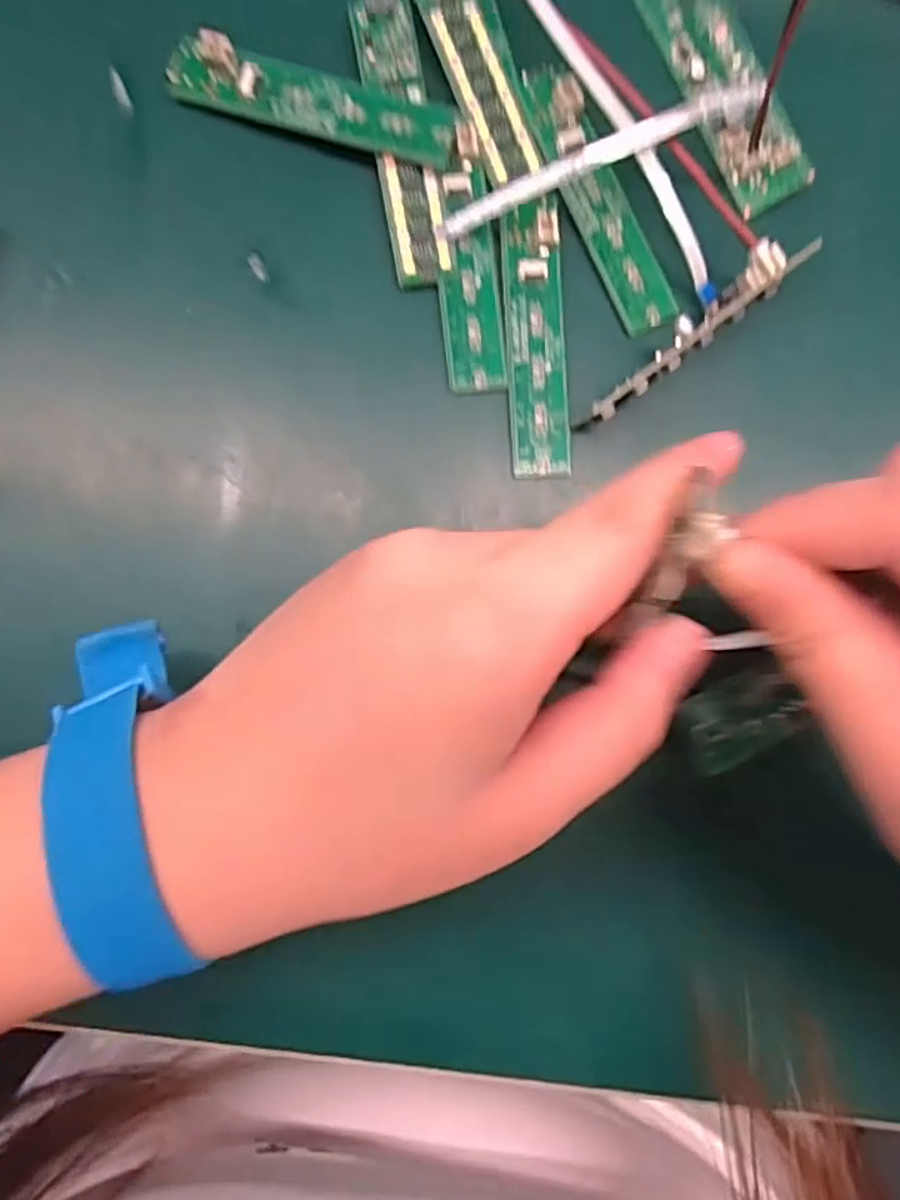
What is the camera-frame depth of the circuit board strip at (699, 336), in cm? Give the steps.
Edges: (582, 432), (781, 248)
Actual span parallel to the image plane ≈ 7.9 cm
Apparent span = √((781 - 582)² + (432 - 248)²) = 271 px
Focal length ≈ 770 px
Distance = focal length · actual span / apparent span = 770 · 7.9 / 271 = 22.4 cm
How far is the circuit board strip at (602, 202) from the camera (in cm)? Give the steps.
Edges: (536, 70), (657, 329)
Actual span parallel to the image plane ≈ 8.5 cm
Apparent span = √((657 - 536)² + (329 - 70)²) = 286 px
Distance = focal length · actual span / apparent span = 770 · 8.5 / 286 = 22.9 cm
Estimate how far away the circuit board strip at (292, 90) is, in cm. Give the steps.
Edges: (169, 57), (454, 137)
Actual span parallel to the image plane ≈ 8.5 cm
Apparent span = √((454 - 169)² + (137 - 57)²) = 296 px
Distance = focal length · actual span / apparent span = 770 · 8.5 / 296 = 22.1 cm
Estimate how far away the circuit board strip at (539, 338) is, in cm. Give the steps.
Edges: (528, 204), (541, 479)
Actual span parallel to the image plane ≈ 8.1 cm
Apparent span = √((541 - 528)² + (479 - 204)²) = 275 px
Distance = focal length · actual span / apparent span = 770 · 8.1 / 275 = 22.7 cm
